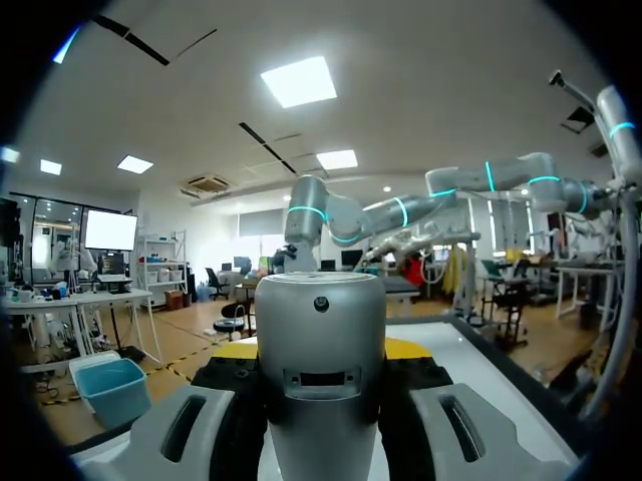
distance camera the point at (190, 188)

The camera is 380 centimeters from the point at (190, 188).

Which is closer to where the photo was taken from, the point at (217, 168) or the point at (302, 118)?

The point at (302, 118) sits closer.

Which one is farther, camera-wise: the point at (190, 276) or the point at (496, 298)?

The point at (190, 276) is the more distant one.

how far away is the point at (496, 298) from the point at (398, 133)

It comes to 247 centimeters.

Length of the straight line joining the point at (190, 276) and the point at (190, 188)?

Looks like 207 centimeters.

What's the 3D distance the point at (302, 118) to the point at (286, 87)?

Straight line: 62 centimeters.

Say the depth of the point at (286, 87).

Roughly 154 centimeters.

